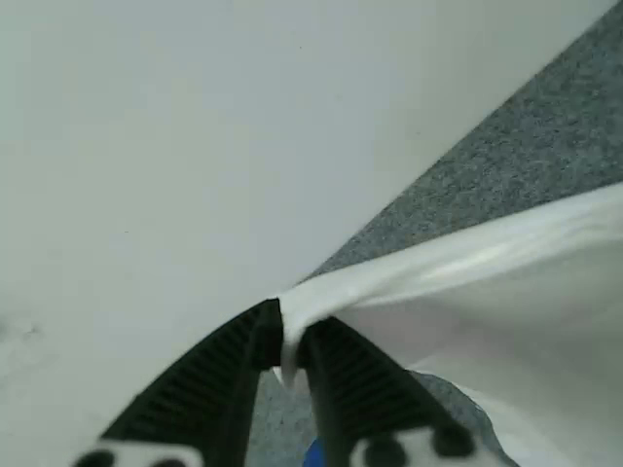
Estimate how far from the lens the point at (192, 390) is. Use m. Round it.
Roughly 0.09 meters

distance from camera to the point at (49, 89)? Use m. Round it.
Roughly 0.32 meters

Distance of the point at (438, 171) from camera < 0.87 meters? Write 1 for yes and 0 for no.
1

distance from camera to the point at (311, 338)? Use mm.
Roughly 115 millimeters

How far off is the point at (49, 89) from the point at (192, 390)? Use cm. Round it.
Roughly 32 centimeters

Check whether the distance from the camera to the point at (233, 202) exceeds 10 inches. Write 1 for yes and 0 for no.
1

